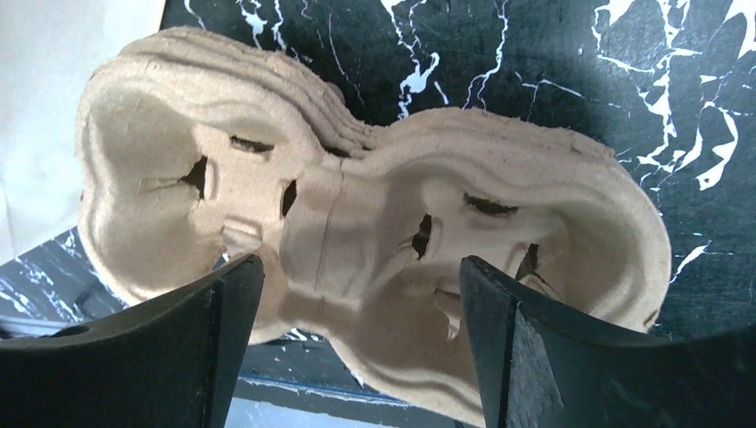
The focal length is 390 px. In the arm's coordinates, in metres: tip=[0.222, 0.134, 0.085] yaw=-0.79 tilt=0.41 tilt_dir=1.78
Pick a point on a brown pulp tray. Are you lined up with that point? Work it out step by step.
Brown pulp tray: pixel (357, 224)
Where the gripper would land: (358, 263)
Gap right in the picture ≈ 0.000 m
Gap up in the picture ≈ 0.020 m
Picture right, in the arm's axes = (cos(yaw), sin(yaw)) = (cos(-0.79), sin(-0.79)) = (0.704, -0.710)
Picture up, in the arm's axes = (-sin(yaw), cos(yaw)) = (0.710, 0.704)
Move = gap right × picture right + gap up × picture up = 0.000 × (0.704, -0.710) + 0.020 × (0.710, 0.704) = (0.014, 0.014) m
New position = tip + move = (0.222, 0.134) + (0.014, 0.014) = (0.236, 0.148) m
Length of the move = √(0.014² + 0.014²) = 0.01980 m
Lined up (within 0.02 m)? 0.01980 < 0.02, so yes
